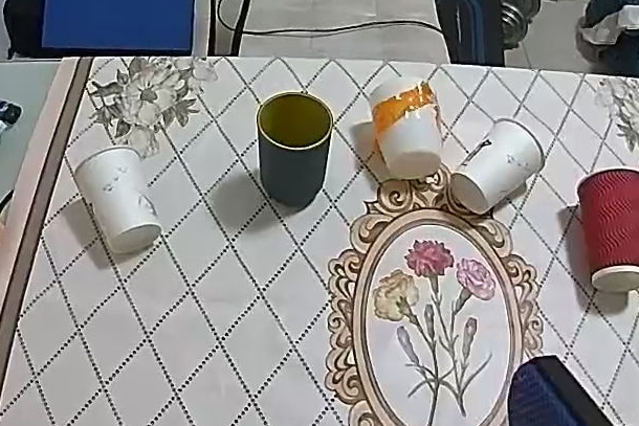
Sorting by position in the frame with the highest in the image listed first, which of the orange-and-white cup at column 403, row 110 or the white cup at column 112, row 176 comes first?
the orange-and-white cup
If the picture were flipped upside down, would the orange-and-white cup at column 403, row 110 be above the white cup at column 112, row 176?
no
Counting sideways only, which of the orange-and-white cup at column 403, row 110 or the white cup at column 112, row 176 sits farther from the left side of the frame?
the orange-and-white cup
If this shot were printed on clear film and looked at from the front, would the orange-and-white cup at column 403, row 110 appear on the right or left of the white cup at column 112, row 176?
right
